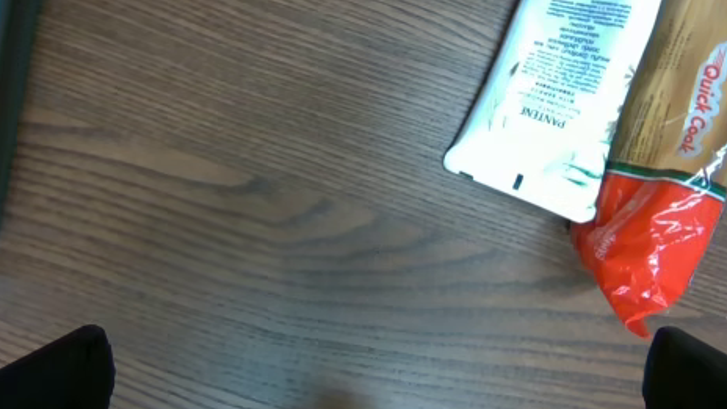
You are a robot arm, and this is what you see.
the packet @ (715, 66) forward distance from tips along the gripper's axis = 13.7 cm.
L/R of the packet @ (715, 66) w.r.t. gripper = Right.
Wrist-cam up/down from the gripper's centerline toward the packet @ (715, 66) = Up.
